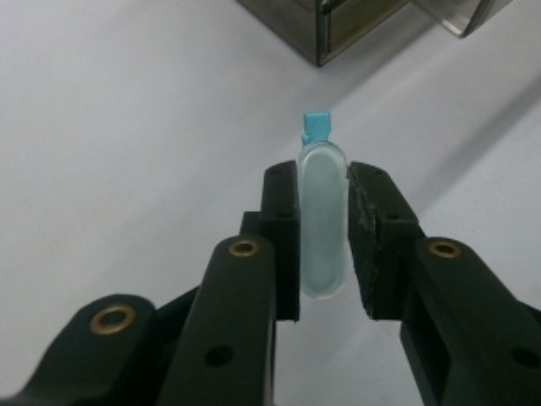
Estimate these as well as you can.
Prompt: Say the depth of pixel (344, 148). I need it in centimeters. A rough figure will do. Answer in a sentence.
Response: The distance from the camera to pixel (344, 148) is 18cm.

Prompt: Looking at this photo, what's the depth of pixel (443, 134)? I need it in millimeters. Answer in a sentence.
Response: The range from the camera to pixel (443, 134) is 177mm.

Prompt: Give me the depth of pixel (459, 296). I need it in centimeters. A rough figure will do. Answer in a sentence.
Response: The camera sees pixel (459, 296) at a depth of 6cm.

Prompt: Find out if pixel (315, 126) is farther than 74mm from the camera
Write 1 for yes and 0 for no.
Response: 1

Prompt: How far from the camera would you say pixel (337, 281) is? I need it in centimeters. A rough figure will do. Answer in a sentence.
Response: The camera is separated from pixel (337, 281) by 10cm.

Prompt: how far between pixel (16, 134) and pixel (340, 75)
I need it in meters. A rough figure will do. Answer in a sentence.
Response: The Euclidean distance from pixel (16, 134) to pixel (340, 75) measures 0.18m.

